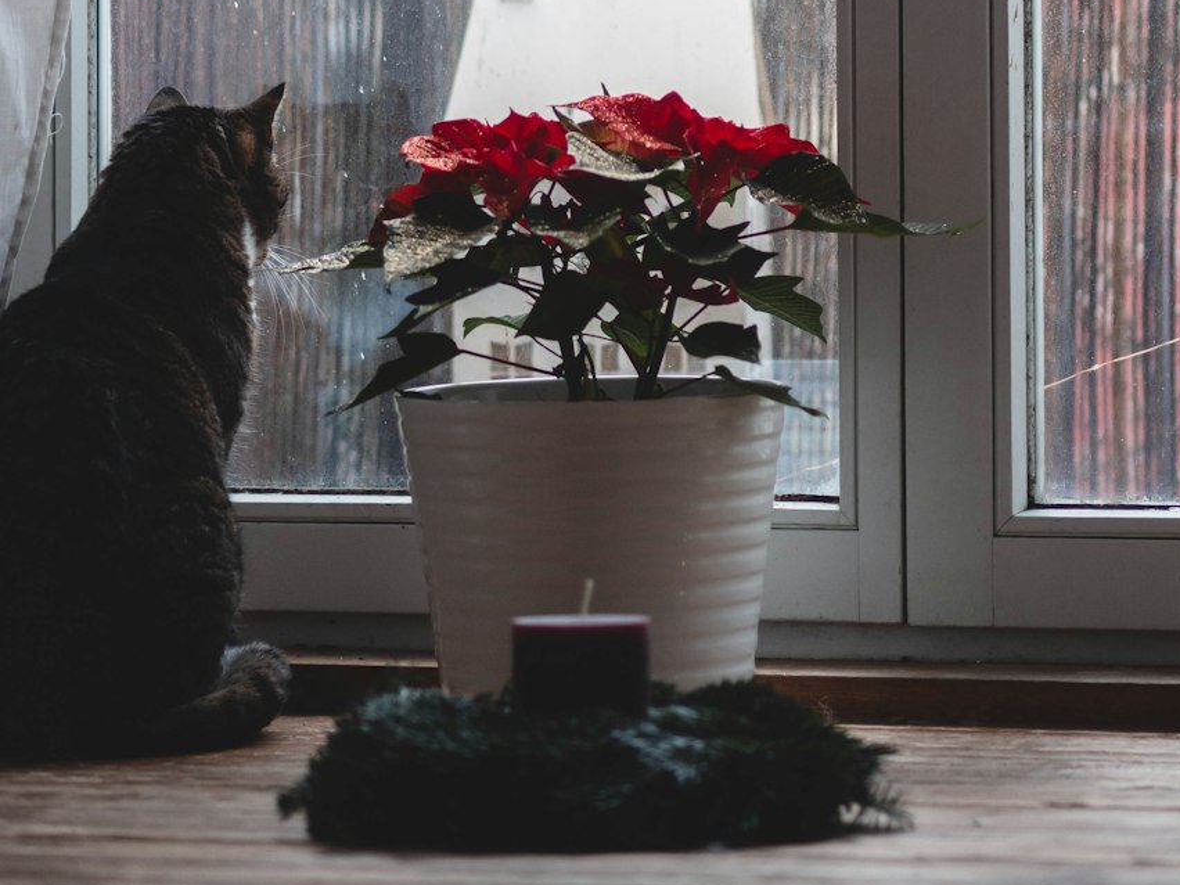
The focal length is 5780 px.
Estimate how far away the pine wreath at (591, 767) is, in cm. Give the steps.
Edge pixels: (293, 782), (886, 763)
True size ≈ 33.6 cm
Size in the image = √((886 - 293)² + (782 - 763)²) = 593 px
Distance = focal length × true size / size in the image = 5780 × 33.6 / 593 = 327.5 cm
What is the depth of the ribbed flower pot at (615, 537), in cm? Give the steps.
Edge pixels: (415, 518), (772, 518)
True size ≈ 21.8 cm
Size in the image = 772 - 415 = 357 px
Distance = focal length × true size / size in the image = 5780 × 21.8 / 357 = 353.0 cm
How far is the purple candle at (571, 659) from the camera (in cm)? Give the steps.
Edge pixels: (511, 665), (650, 665)
True size ≈ 7.9 cm
Size in the image = 650 - 511 = 139 px
Distance = focal length × true size / size in the image = 5780 × 7.9 / 139 = 328.5 cm
